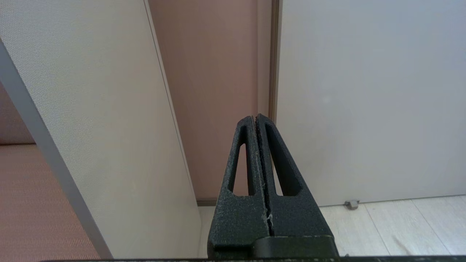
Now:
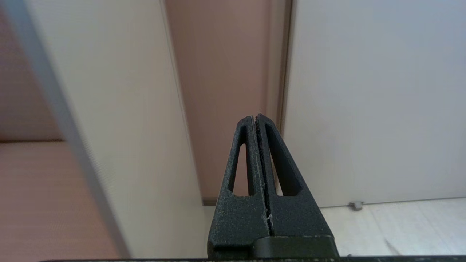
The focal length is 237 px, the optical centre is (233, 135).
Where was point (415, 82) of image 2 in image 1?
[406, 79]
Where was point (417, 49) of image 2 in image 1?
[406, 47]
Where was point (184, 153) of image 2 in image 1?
[175, 153]
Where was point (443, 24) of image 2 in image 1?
[431, 21]
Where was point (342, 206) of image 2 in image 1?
[338, 205]
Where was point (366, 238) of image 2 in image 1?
[361, 237]
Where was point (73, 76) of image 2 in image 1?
[40, 81]
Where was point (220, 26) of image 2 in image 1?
[207, 27]
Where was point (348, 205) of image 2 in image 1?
[344, 204]
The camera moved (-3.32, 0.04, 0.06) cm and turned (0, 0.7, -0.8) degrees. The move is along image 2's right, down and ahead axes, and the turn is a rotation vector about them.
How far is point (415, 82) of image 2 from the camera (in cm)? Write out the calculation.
In image 1: (406, 79)
Lens distortion: small
Without the rotation = (406, 79) rotated by (0, -0.7, 0.8) degrees = (402, 82)
Disparity in x = 402 - 415 = -13 px
Pixels from centre = 402 - 233 = 169 px
Depth = (focal length × move right - pixels from centre × move ahead) / disparity = (237 × (-3.32) - 169 × 0.06) / (-13) = (-786.84 - 10.14) / (-13) = -796.98 / (-13) = 61.3 cm
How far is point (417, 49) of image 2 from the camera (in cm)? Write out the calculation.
In image 1: (406, 47)
Lens distortion: small
Without the rotation = (406, 47) rotated by (0, -0.7, 0.8) degrees = (403, 50)
Disparity in x = 403 - 417 = -14 px
Pixels from centre = 403 - 233 = 170 px
Depth = (focal length × move right - pixels from centre × move ahead) / disparity = (237 × (-3.32) - 170 × 0.06) / (-14) = (-786.84 - 10.2) / (-14) = -797.04 / (-14) = 56.9 cm
